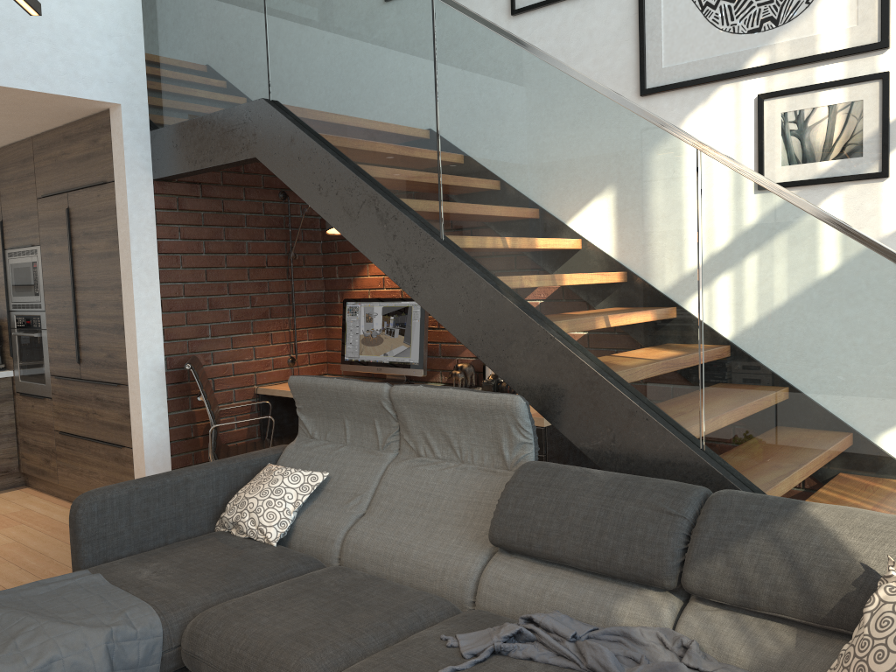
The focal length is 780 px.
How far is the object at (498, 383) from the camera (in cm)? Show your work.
Edges: (482, 388), (515, 392)
Real size ≈ 18.3 cm
Size in the image = √((515 - 482)² + (392 - 388)²) = 33 px
Depth = focal length · real size / size in the image = 780 · 18.3 / 33 = 432.5 cm
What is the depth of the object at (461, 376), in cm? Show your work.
Edges: (443, 381), (478, 381)
Real size ≈ 19.9 cm
Size in the image = 478 - 443 = 35 px
Depth = focal length · real size / size in the image = 780 · 19.9 / 35 = 443.5 cm
